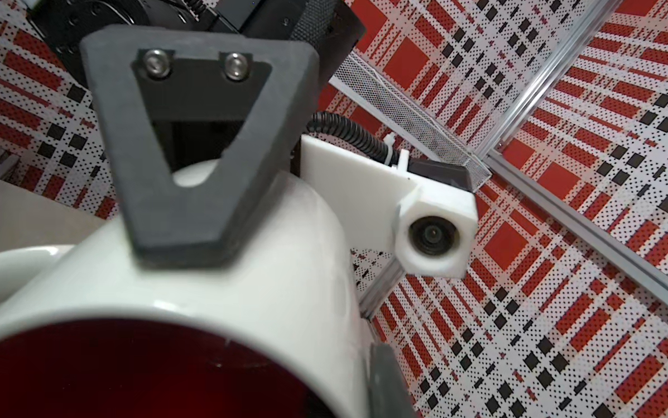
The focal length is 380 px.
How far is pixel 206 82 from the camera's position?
0.351ft

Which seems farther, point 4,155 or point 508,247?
point 508,247

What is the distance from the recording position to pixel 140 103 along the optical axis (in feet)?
0.301

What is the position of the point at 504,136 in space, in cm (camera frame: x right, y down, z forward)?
(38.1, -15.3, 80.1)

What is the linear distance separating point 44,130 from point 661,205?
945 mm

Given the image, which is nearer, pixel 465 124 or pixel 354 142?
pixel 354 142

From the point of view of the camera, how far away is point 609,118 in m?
0.646

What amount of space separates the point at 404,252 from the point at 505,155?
2.436 feet

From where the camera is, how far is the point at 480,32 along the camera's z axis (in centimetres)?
69.5

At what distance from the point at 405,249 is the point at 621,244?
558 millimetres

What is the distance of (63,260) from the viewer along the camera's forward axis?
0.083m

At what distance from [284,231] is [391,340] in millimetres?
860

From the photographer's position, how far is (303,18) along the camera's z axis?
192mm

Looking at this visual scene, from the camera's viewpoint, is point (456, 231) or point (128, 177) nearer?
point (128, 177)

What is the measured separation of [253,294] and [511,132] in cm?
85.2

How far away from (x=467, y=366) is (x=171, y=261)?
2.503 feet

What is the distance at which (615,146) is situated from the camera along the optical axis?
2.035 feet

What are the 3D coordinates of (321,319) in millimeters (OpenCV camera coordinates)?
(-2, 21, 81)

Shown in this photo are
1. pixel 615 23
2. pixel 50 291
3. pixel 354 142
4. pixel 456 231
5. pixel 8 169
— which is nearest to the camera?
pixel 50 291

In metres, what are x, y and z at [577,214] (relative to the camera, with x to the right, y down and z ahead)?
(0.412, 0.008, 0.613)

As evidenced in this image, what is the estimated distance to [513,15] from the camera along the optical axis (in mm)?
694

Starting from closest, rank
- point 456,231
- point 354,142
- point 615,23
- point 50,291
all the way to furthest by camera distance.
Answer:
point 50,291 → point 456,231 → point 354,142 → point 615,23

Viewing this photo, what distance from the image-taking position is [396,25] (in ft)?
2.117
